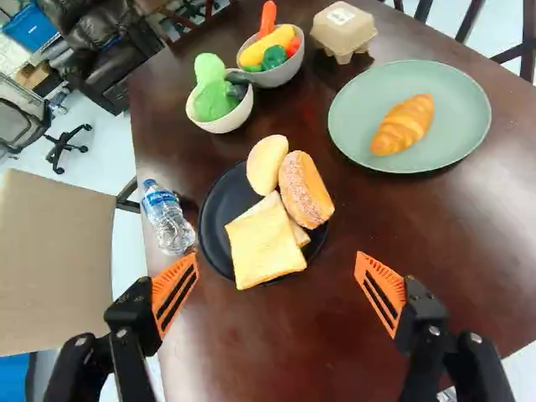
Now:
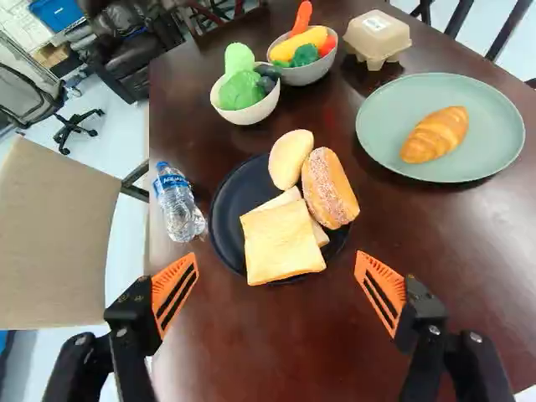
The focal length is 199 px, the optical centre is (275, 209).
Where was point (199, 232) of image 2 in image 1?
[191, 243]
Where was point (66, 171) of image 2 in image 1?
[59, 196]
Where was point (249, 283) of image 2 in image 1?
[239, 288]
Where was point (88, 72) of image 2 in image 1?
[70, 88]
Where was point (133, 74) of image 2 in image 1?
[115, 86]
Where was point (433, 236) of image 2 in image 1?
[405, 225]
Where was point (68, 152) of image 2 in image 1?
[62, 171]
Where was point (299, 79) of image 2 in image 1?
[271, 81]
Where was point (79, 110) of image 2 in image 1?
[68, 127]
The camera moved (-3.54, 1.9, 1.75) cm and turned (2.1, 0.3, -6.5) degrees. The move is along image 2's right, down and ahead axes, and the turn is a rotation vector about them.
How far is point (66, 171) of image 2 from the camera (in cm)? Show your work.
Match in image 1: (59, 196)
Lens distortion: too large to triangulate
Depth by eye ~ 58.1 cm
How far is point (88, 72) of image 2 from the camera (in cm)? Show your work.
Match in image 1: (70, 88)
Lens distortion: too large to triangulate
Depth by eye ~ 293.2 cm
